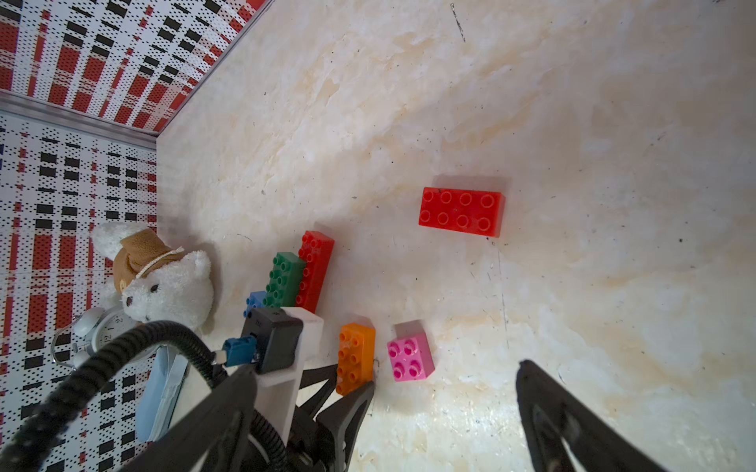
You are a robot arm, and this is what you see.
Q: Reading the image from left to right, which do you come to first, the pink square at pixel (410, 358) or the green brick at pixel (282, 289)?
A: the green brick
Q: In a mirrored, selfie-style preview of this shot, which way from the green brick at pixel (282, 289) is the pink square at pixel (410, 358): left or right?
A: left
